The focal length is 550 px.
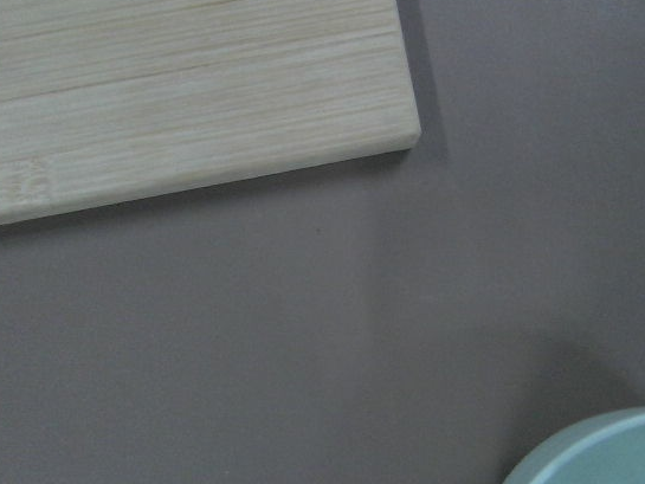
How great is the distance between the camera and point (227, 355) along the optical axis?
217mm

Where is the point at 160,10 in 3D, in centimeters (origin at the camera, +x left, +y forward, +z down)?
(6.0, 20.7, -8.6)

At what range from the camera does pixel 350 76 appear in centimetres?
20.4

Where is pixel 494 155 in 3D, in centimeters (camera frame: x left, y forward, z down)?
(-6.9, 21.8, -3.5)

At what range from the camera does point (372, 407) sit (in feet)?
0.70

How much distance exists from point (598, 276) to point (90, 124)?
0.20m

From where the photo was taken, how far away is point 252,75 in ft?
0.67

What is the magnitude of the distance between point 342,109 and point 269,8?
47mm

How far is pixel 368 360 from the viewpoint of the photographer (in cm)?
21.5

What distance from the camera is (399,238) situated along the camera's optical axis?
0.712 ft

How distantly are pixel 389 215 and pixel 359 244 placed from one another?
0.02 meters

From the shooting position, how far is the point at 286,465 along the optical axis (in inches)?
8.44

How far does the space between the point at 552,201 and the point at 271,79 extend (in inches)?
4.71

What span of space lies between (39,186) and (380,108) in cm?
12.8

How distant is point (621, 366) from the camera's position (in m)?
0.21

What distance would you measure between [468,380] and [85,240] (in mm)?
159

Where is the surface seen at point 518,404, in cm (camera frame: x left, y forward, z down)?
(-7.7, 21.4, 6.4)

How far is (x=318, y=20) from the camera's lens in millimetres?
205
